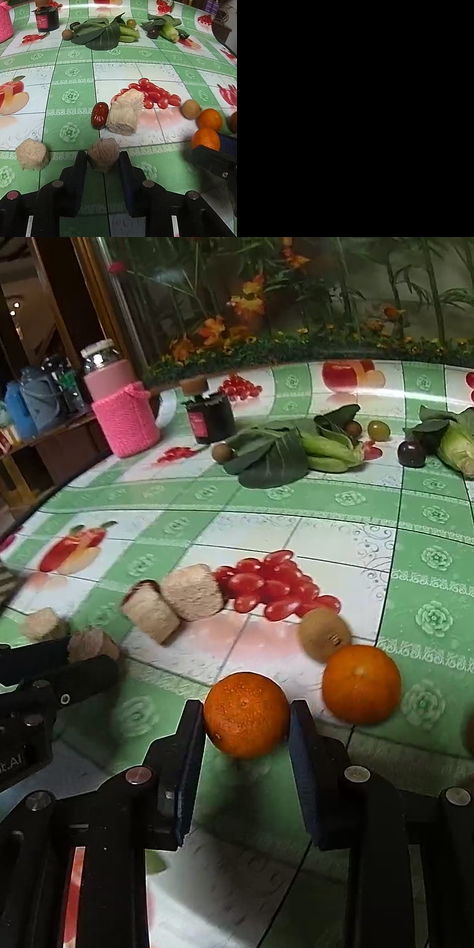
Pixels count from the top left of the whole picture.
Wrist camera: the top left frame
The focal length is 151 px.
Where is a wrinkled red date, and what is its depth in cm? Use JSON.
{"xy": [100, 115], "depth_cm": 14.6}
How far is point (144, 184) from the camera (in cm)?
7.7
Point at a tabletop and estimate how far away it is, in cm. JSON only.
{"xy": [69, 78], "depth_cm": 19.7}
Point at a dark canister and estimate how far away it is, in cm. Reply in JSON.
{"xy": [48, 19], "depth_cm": 27.8}
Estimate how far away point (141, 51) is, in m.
0.25
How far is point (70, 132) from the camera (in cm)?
15.0
